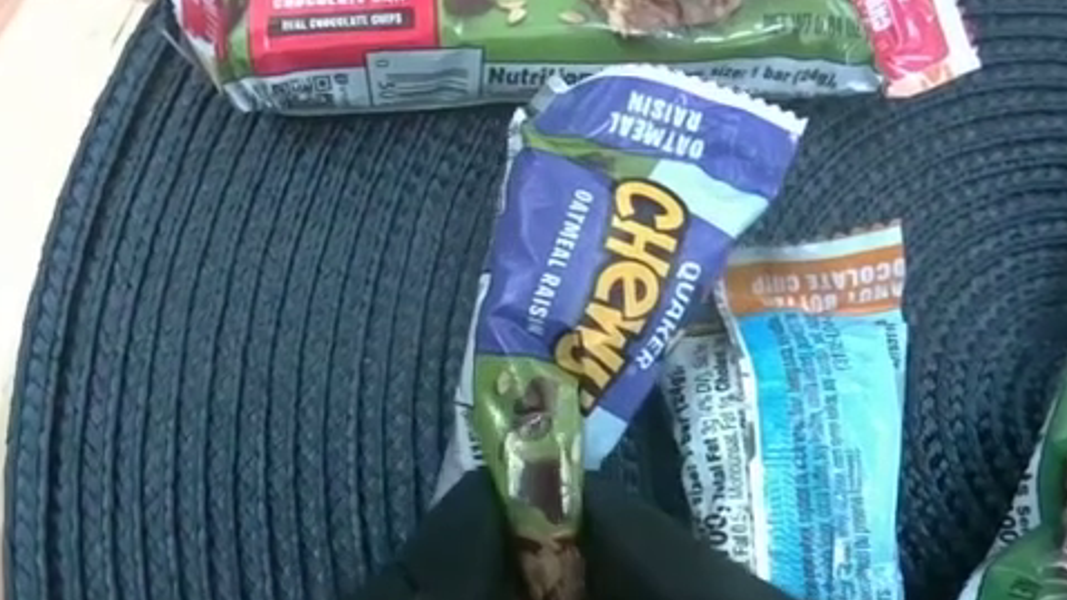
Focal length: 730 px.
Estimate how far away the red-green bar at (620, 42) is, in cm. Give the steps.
True size ≈ 13.0 cm
Opposite edges: (184, 42), (969, 42)
Size in the image = 969 - 184 = 785 px
Depth = focal length · true size / size in the image = 730 · 13.0 / 785 = 12.1 cm
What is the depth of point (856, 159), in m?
0.129
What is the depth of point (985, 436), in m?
0.120
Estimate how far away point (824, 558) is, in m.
0.098
